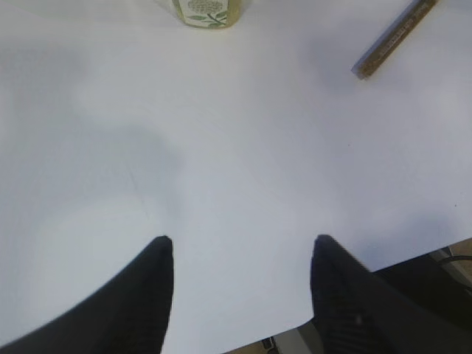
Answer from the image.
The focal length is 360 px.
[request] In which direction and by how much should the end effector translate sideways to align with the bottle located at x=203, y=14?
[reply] 0.030 m left
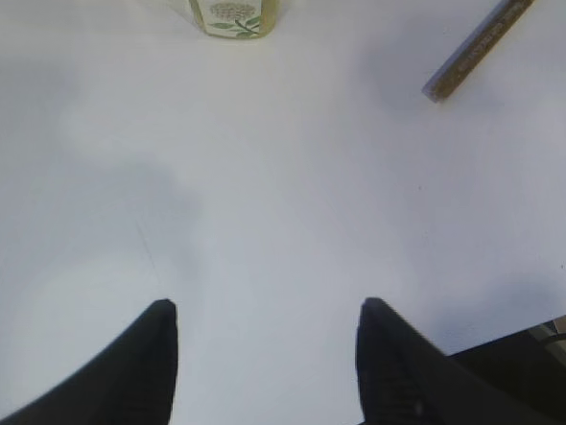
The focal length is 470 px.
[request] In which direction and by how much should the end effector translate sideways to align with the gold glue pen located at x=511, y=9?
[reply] 0.173 m right
